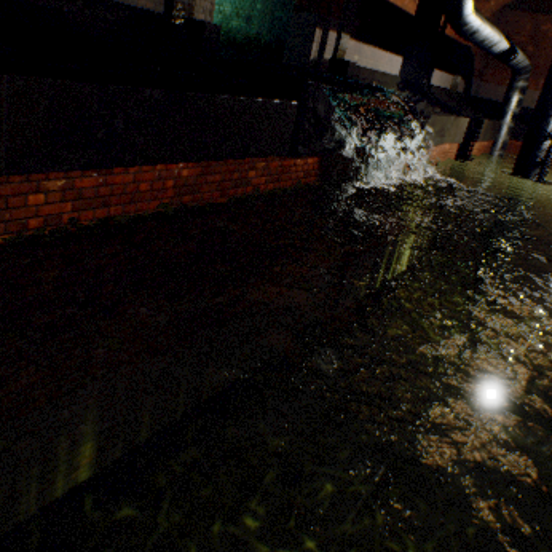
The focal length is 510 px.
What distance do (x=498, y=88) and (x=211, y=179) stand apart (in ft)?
69.5

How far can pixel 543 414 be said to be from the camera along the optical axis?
10.5m

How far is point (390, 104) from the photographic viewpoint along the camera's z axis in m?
9.84

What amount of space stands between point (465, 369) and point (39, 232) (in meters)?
9.88

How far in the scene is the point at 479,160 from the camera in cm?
1731

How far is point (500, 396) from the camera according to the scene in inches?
429

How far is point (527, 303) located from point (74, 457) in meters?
14.3

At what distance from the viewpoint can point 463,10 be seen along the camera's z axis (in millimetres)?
9220

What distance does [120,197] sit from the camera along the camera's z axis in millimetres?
4615

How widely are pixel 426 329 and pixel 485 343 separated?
5.28ft

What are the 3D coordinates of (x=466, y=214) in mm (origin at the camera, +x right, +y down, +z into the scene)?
(7238, -2418, 18998)

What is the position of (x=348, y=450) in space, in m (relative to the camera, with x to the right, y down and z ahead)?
(1.16, 2.70, 8.27)

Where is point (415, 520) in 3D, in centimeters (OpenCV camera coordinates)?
(202, 346, 757)

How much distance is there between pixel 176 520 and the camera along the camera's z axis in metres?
6.22

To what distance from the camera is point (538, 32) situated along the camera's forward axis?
68.4ft

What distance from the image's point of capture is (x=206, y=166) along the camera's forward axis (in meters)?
5.44

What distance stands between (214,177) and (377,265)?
23.2 ft

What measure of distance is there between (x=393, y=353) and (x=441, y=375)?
111cm
